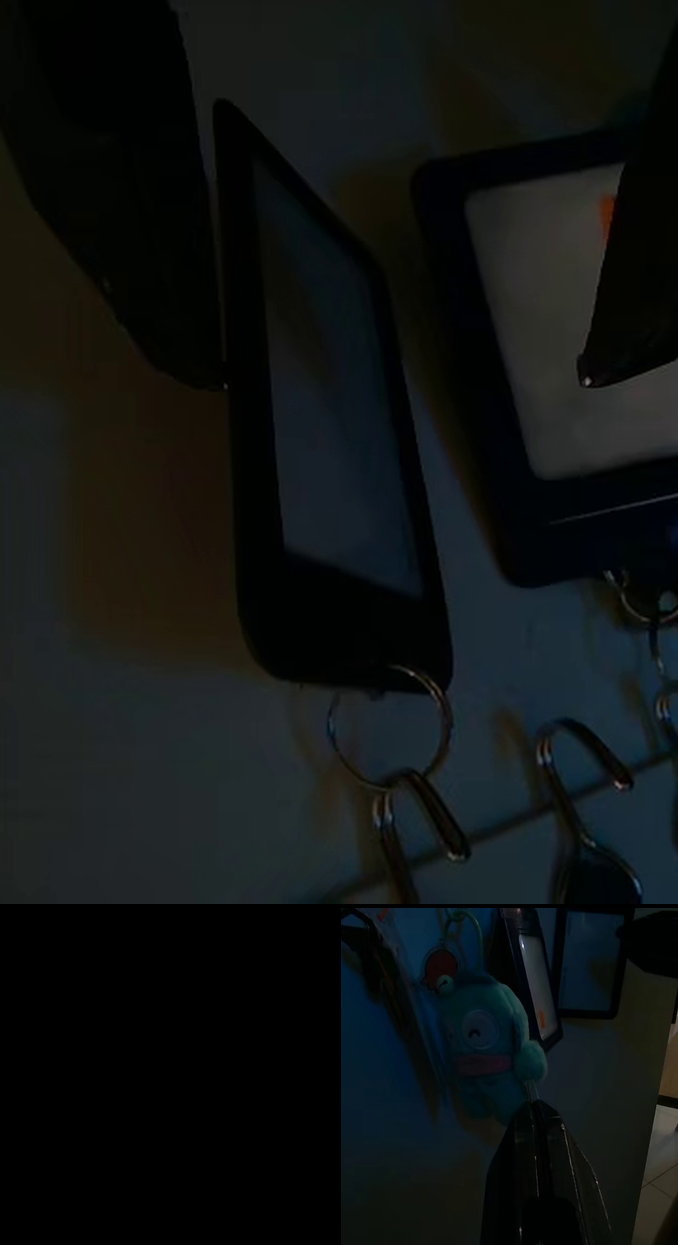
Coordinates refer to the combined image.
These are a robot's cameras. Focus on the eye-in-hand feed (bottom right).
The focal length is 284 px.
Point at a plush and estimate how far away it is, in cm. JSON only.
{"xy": [487, 1051], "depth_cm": 17.4}
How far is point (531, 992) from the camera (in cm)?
19.9
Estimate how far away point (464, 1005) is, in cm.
17.3
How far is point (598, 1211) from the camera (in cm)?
6.7
